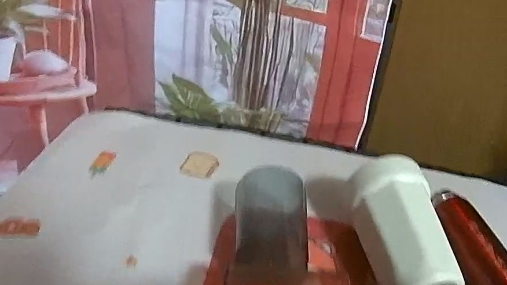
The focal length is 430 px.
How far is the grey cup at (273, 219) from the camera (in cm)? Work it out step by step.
Actual span ≈ 6.3 cm
Endpoints: (235, 220), (306, 219)
Span in the image = sqrt((306 - 235)^2 + (220 - 219)^2) = 71 px
Distance from the camera = focal length * actual span / span in the image = 430 * 6.3 / 71 = 38.2 cm
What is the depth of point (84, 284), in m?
0.361
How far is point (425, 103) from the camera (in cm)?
65.2
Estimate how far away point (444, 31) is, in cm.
57.2
